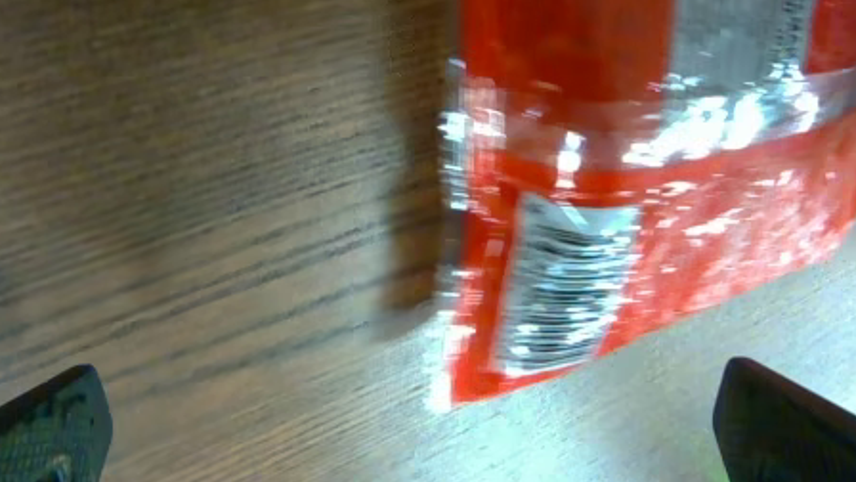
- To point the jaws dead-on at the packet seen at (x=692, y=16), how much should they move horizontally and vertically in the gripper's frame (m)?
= 0.050 right, 0.049 up
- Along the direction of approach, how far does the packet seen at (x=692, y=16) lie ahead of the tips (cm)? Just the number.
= 4.1
